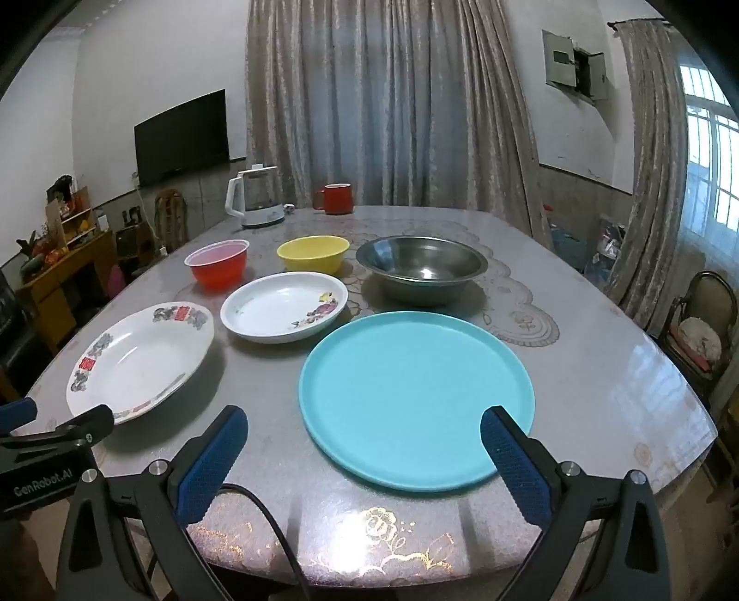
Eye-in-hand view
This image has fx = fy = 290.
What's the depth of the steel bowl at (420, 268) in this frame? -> around 42.8 cm
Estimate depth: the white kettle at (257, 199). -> around 70.8 cm
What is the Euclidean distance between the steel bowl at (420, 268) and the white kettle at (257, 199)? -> around 54.6 cm
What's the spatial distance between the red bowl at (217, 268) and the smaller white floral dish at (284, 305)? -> around 13.5 cm
